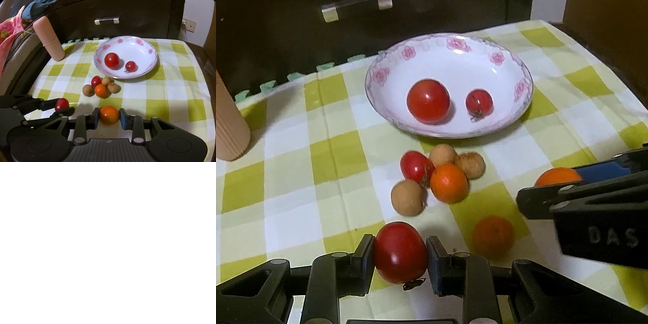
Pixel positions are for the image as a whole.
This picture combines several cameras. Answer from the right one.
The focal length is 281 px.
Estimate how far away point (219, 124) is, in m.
0.252
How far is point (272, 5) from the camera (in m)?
0.288
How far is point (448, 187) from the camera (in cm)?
22.4
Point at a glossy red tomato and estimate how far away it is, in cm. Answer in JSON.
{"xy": [400, 251], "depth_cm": 13.6}
